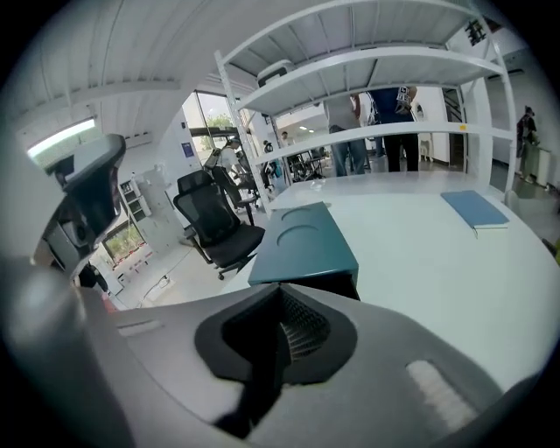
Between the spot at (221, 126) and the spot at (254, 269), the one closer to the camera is the spot at (254, 269).
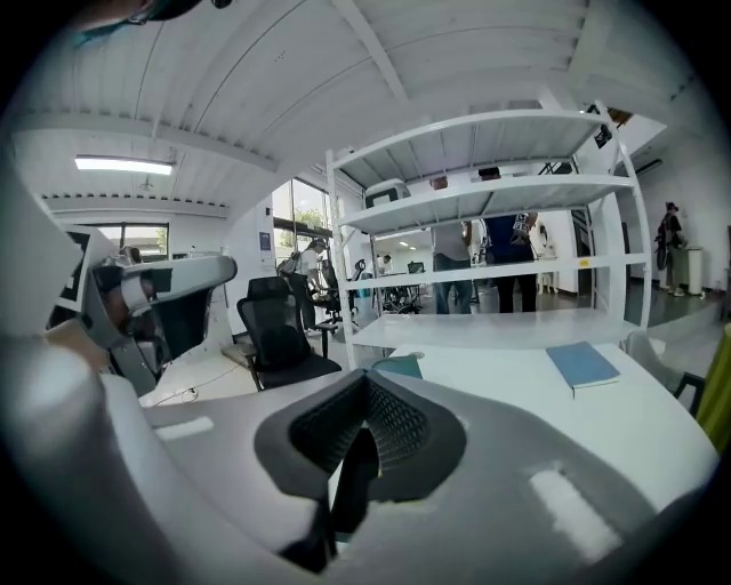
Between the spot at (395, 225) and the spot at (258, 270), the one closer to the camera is the spot at (395, 225).
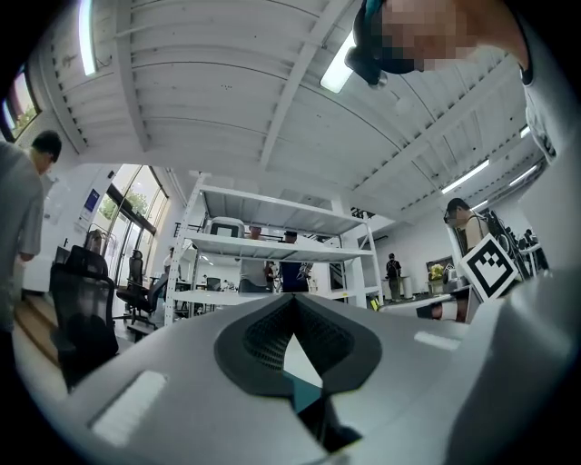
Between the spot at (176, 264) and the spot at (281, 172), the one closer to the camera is the spot at (176, 264).
